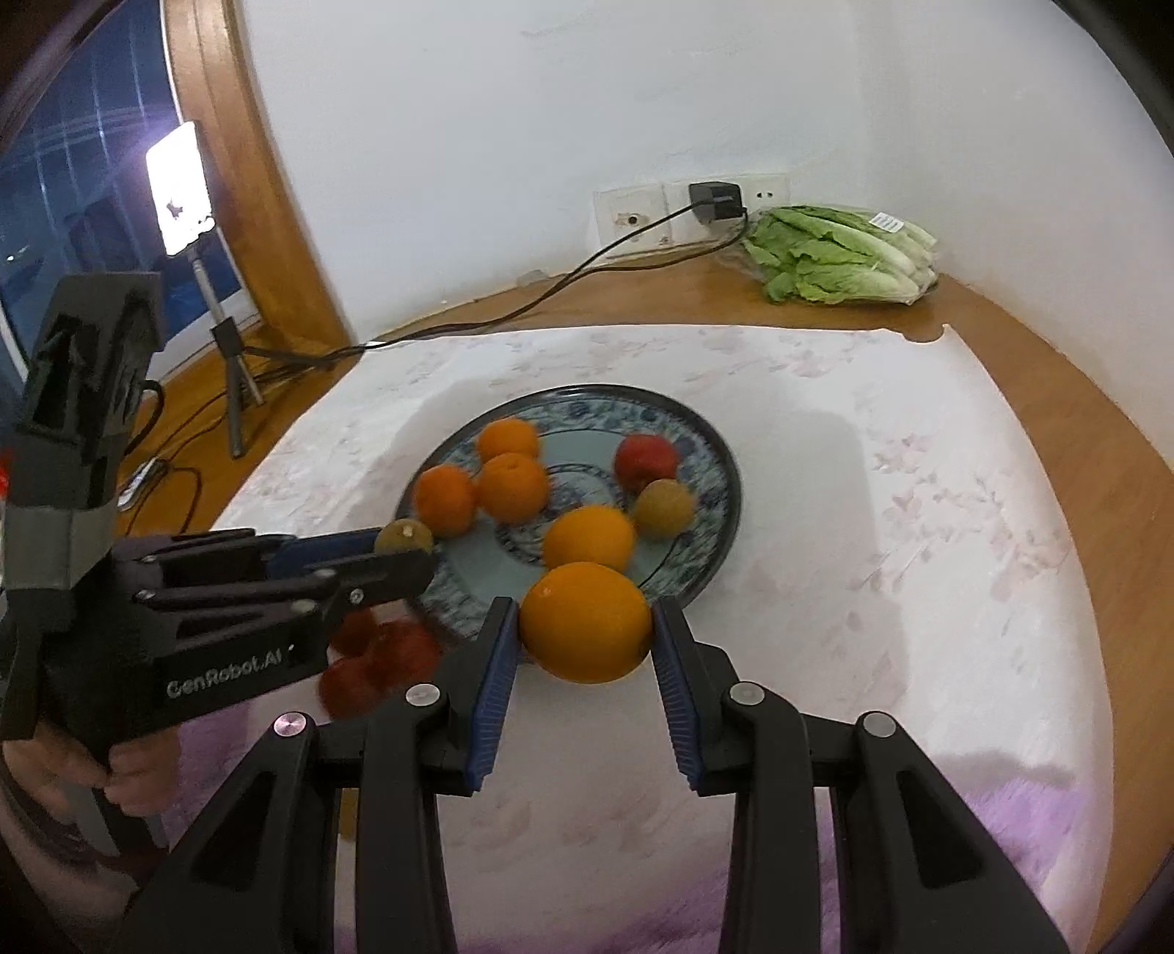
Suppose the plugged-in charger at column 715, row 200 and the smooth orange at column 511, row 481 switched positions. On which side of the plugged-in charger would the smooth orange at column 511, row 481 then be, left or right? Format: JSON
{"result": "right"}
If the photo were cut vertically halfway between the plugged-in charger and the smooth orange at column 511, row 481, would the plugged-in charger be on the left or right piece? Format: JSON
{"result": "right"}
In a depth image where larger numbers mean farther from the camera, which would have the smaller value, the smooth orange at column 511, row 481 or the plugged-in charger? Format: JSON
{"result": "the smooth orange"}
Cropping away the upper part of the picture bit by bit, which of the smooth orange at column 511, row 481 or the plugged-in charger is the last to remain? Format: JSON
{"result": "the smooth orange"}
